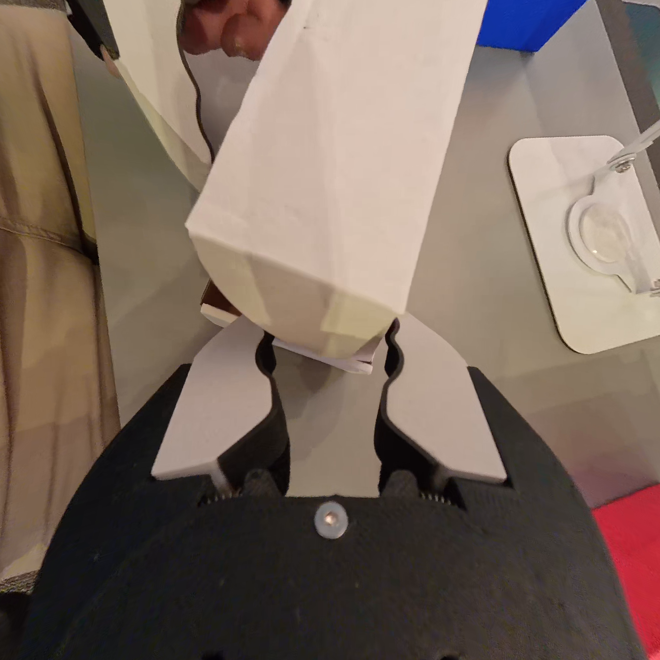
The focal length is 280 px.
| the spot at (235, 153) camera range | 60 millimeters |
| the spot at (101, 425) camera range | 197 millimeters |
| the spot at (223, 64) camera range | 232 millimeters |
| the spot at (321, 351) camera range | 95 millimeters |
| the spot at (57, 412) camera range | 188 millimeters |
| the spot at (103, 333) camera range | 213 millimeters |
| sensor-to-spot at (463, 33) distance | 77 millimeters |
